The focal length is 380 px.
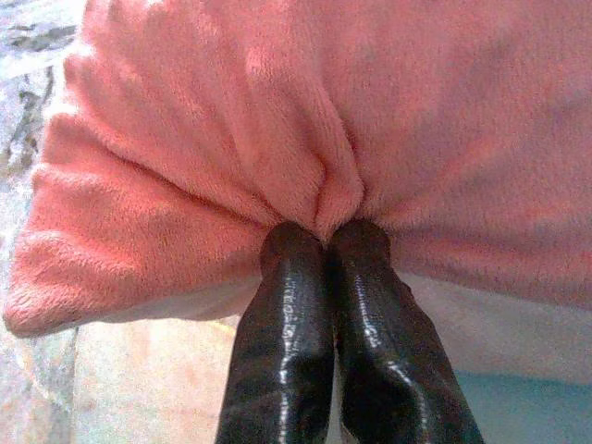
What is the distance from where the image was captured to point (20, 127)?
655 mm

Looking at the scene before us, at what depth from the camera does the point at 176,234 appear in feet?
0.329

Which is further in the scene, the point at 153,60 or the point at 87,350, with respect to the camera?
the point at 87,350

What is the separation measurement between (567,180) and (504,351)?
0.062 m

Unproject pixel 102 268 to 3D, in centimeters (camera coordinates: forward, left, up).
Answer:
(9.7, 5.1, -1.1)

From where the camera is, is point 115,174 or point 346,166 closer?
point 346,166

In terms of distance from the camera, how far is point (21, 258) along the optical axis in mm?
103

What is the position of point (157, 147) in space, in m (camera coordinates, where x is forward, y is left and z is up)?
(0.104, 0.040, 0.021)

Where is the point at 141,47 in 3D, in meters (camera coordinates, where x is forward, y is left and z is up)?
(0.102, 0.043, 0.048)

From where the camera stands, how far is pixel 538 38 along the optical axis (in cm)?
7.2

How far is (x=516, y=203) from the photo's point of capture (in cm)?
8.1

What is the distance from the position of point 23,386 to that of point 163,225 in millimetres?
498

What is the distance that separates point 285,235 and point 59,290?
0.200ft

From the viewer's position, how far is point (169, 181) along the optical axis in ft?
0.347

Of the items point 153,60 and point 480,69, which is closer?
point 480,69

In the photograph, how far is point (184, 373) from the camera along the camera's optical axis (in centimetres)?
42.5

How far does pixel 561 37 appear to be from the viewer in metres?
0.072

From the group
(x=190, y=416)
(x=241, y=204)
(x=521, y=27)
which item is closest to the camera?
(x=521, y=27)

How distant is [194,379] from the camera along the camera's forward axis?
0.420 meters

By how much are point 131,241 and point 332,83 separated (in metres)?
0.066

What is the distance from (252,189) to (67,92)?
0.077m

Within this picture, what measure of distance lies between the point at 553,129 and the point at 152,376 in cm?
45.8

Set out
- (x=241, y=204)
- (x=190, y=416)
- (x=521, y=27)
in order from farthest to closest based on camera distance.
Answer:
(x=190, y=416)
(x=241, y=204)
(x=521, y=27)
